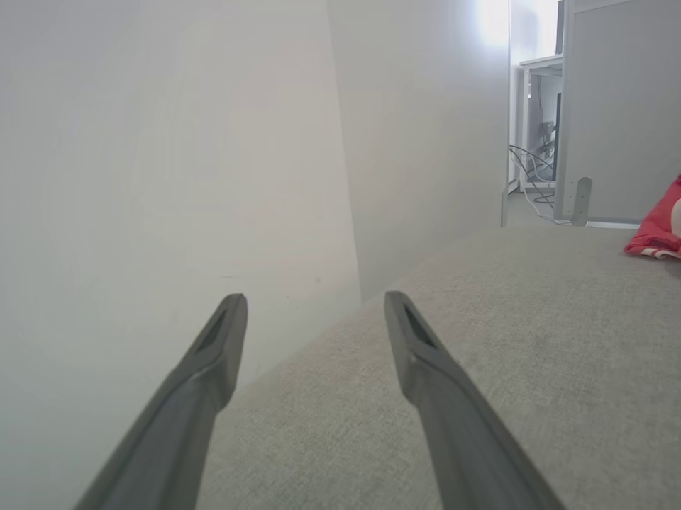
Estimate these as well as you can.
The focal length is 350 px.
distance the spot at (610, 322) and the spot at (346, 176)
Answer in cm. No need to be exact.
The distance is about 38 centimetres.
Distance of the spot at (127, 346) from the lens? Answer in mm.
The camera is 325 millimetres from the spot at (127, 346).
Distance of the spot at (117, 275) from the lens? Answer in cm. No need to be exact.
Around 31 centimetres.
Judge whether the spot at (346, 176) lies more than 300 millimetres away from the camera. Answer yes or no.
yes
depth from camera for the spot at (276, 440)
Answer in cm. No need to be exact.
It's about 19 centimetres away.
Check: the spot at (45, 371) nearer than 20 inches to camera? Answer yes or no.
yes
